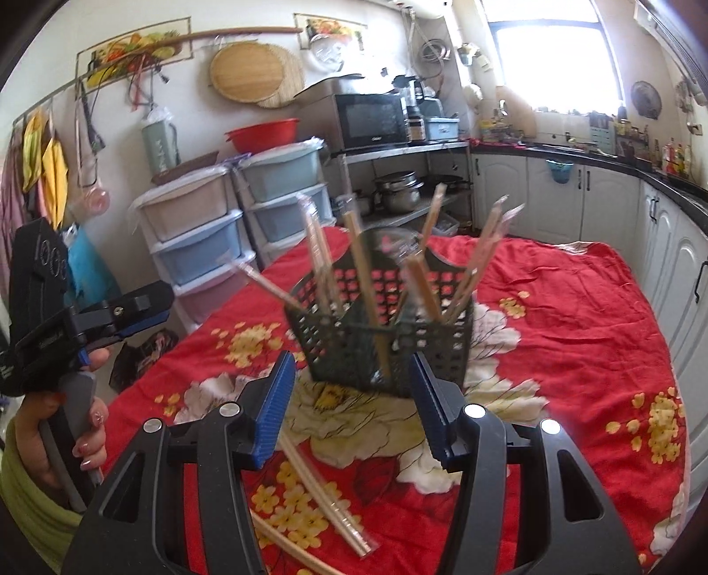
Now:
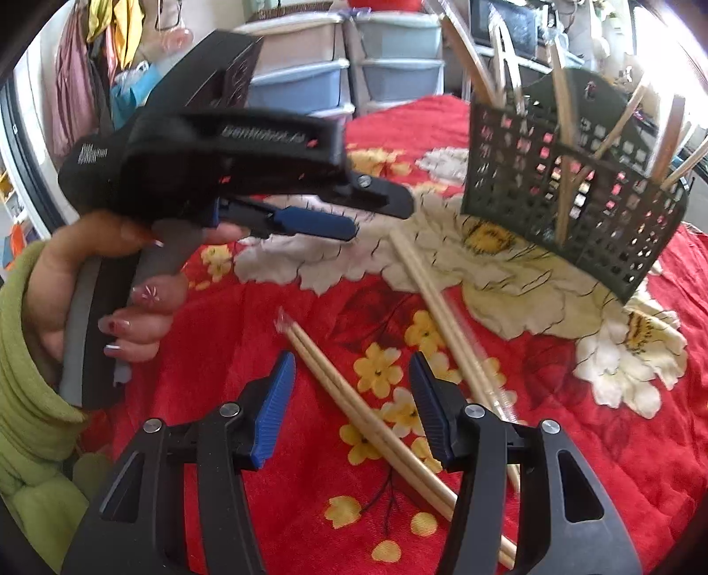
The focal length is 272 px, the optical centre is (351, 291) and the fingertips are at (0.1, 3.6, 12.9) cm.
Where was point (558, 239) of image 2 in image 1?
[382, 381]
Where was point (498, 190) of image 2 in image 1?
[327, 362]
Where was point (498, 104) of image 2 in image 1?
[302, 309]
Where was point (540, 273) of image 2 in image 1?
[366, 415]
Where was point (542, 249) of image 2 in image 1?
[369, 394]
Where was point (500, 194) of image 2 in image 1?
[332, 363]
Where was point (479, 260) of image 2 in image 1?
[322, 417]
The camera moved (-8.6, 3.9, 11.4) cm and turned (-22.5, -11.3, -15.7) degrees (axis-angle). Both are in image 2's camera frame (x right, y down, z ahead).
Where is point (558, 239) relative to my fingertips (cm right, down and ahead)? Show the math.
Match in image 1: (382, 381)
Lens distortion: too large to triangulate
Depth: about 16.3 cm
Right of the camera: about 16.0 cm
Down from the camera: about -4.0 cm
From the fingertips = (right, down, depth) - fingertips = (16.0, -4.0, 16.3) - (0.1, 3.6, 12.9) = (15.9, -7.6, 3.4) cm
Between the fingers? no
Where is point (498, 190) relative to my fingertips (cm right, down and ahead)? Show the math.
Match in image 1: (327, 362)
Lens distortion: too large to triangulate
Depth: about 17.7 cm
Right of the camera: about 11.3 cm
Down from the camera: about -7.8 cm
From the fingertips = (right, down, depth) - fingertips = (11.3, -7.8, 17.7) - (0.1, 3.6, 12.9) = (11.2, -11.4, 4.8) cm
Between the fingers? no
